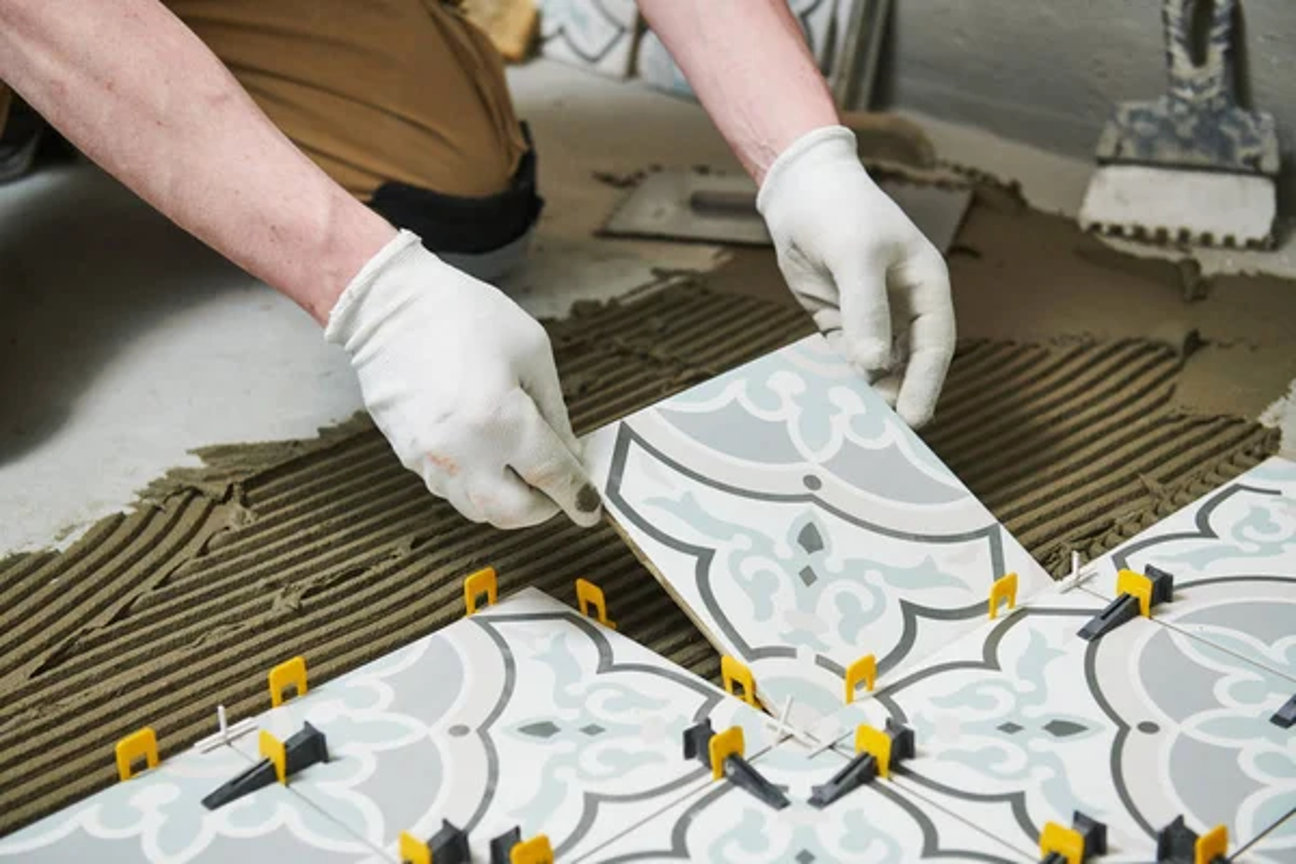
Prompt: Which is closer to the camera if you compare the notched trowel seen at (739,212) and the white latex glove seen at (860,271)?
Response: the white latex glove

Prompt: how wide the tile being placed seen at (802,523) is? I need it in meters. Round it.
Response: 0.2 m

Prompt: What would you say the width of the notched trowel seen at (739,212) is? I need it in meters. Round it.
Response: 0.1 m

